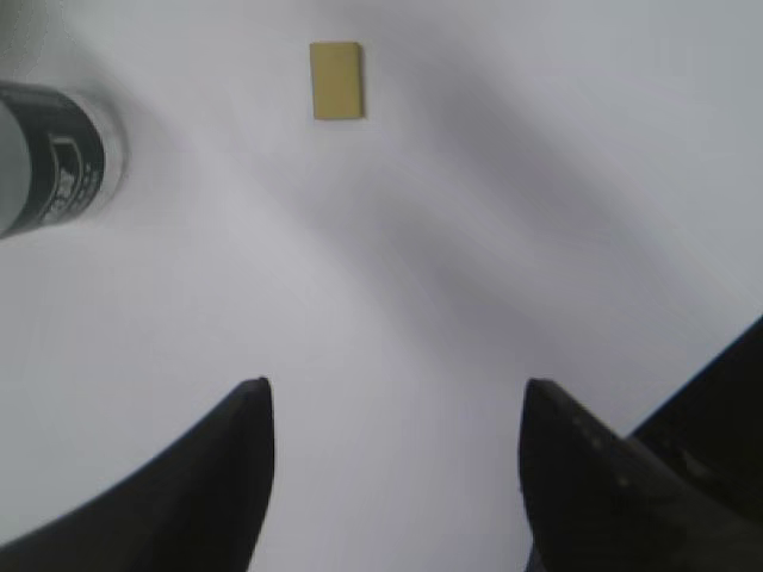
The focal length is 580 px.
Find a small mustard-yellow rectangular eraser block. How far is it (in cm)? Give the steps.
Location: (335, 60)
Opposite edges: (312, 81), (361, 79)
Size in the image = √((361 - 312)² + (81 - 79)²) = 49 px
Physical size ≈ 2.1 cm
Depth = focal length · physical size / size in the image = 580 · 2.1 / 49 = 24.9 cm
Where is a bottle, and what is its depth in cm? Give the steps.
Location: (62, 140)
Opposite edges: (63, 92), (63, 222)
Size in the image = 222 - 92 = 130 px
Physical size ≈ 5.0 cm
Depth = focal length · physical size / size in the image = 580 · 5.0 / 130 = 22.3 cm
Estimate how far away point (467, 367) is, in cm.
28.8
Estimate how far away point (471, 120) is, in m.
0.262
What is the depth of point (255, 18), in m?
0.253
